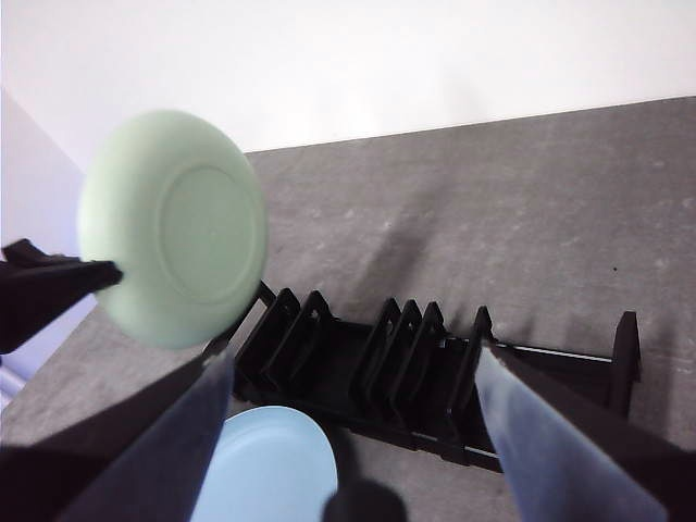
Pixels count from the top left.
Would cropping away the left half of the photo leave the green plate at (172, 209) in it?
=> no
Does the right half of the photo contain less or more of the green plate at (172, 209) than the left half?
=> less
